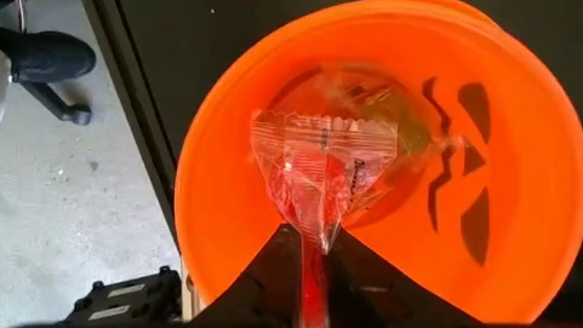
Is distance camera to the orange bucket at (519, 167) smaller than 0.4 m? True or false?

true

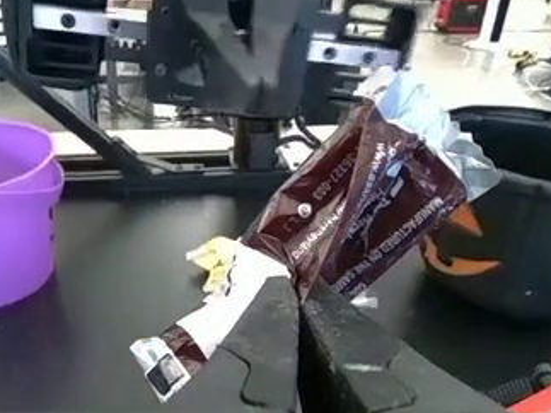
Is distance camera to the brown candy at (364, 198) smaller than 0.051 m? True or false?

false

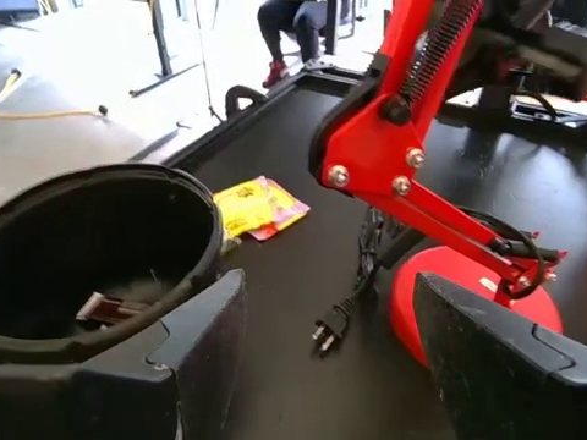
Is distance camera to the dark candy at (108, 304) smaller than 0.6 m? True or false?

true

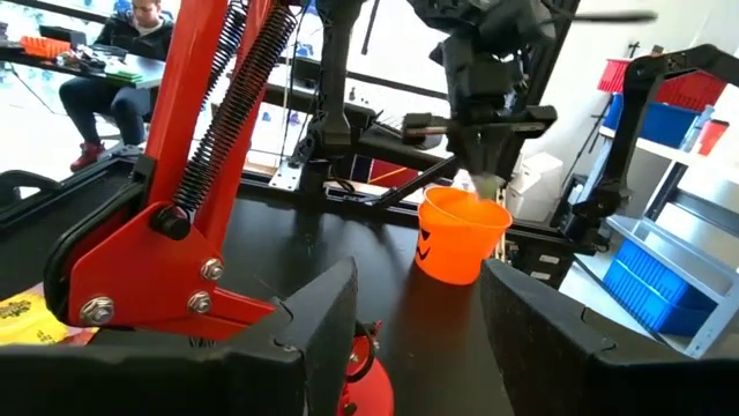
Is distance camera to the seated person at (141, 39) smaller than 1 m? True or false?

false

